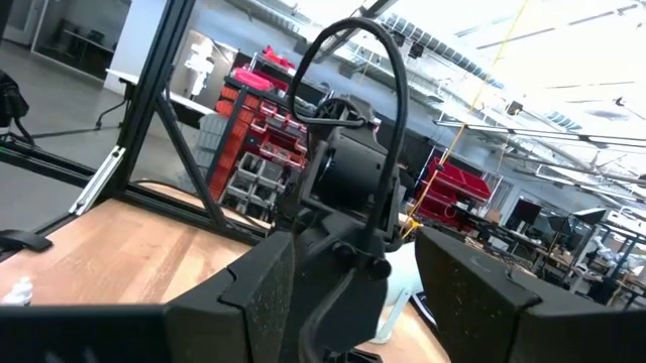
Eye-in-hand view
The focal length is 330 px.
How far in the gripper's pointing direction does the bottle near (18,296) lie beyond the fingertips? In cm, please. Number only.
15.1
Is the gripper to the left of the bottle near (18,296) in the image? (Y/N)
N.
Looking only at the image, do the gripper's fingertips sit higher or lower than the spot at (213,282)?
Higher.
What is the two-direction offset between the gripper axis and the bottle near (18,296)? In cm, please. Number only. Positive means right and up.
(-29.9, -15.2)
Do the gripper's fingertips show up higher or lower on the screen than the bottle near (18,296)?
Higher.
